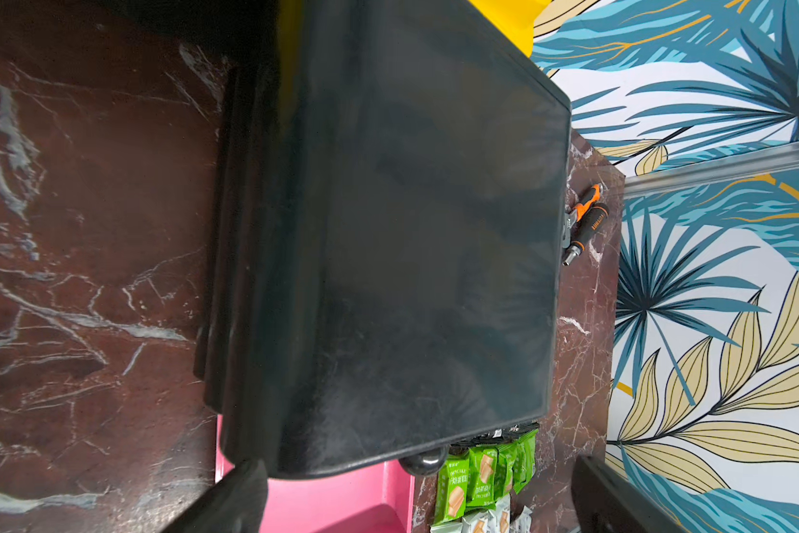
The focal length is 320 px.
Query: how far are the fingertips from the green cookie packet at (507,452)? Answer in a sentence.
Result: Measured at the fingertips, my distance to the green cookie packet at (507,452) is 42.1 cm.
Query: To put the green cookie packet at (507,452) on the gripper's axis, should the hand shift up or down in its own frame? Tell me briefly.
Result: Go down.
